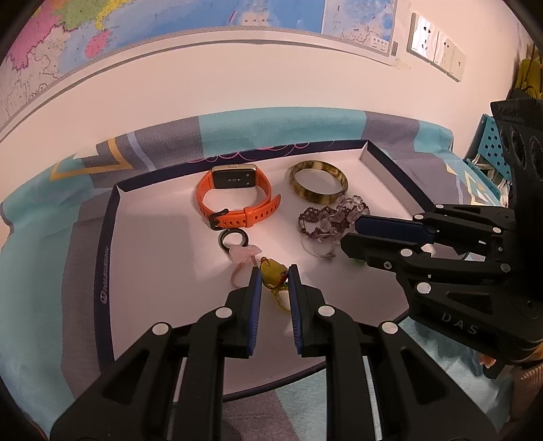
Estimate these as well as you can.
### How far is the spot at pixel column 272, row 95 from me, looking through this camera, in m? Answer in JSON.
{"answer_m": 0.240}

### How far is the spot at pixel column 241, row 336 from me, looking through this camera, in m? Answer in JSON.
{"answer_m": 0.069}

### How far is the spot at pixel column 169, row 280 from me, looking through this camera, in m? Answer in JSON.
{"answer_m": 0.134}

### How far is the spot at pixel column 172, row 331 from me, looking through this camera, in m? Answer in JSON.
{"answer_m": 0.065}

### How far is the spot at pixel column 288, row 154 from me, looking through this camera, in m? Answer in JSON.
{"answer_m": 0.213}

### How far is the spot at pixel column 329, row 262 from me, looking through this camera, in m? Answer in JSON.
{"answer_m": 0.156}

